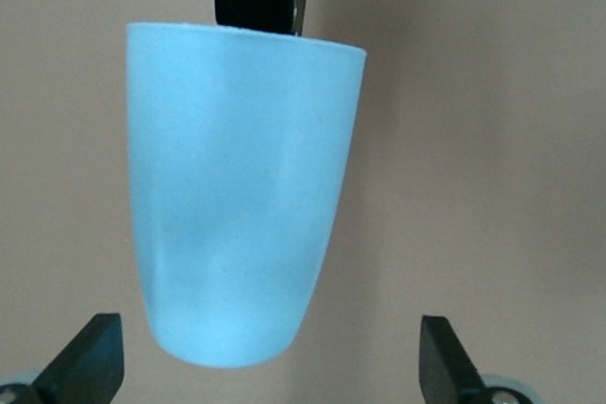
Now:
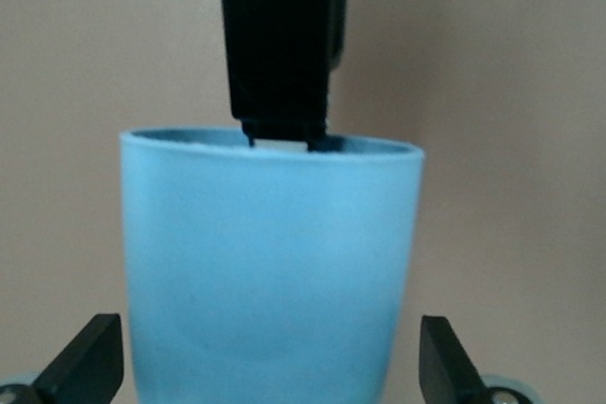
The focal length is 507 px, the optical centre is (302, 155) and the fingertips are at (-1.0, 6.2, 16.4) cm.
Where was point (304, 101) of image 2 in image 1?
[274, 11]
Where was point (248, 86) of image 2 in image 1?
out of view
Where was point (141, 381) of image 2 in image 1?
[142, 260]
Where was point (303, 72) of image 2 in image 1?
out of view
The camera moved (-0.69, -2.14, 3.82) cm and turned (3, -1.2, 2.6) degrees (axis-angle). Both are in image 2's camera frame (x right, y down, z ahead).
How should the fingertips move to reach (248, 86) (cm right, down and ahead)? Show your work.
In image 1: out of view, so can't triangulate
Depth ≈ 16.0 cm
Right of the camera = (x - centre x) * depth / focal length = (248 - 302) * 16.0 / 507 = -1.7 cm
Down from the camera = (y - centre y) * depth / focal length = (86 - 155) * 16.0 / 507 = -2.2 cm
From the fingertips = (right, down, depth) - fingertips = (-1.7, -2.2, 16.0) - (-1.0, 6.2, 16.4) = (-0.7, -8.4, -0.4) cm
Between the fingers? no
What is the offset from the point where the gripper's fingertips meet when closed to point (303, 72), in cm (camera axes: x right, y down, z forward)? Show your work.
In image 1: out of view, so can't triangulate
Depth ≈ 15.6 cm
Right of the camera = (x - centre x) * depth / focal length = (303 - 302) * 15.6 / 507 = 0.0 cm
Down from the camera = (y - centre y) * depth / focal length = (72 - 155) * 15.6 / 507 = -2.6 cm
From the fingertips = (right, down, depth) - fingertips = (0.0, -2.6, 15.6) - (-1.0, 6.2, 16.4) = (1.0, -8.8, -0.8) cm
Between the fingers? no
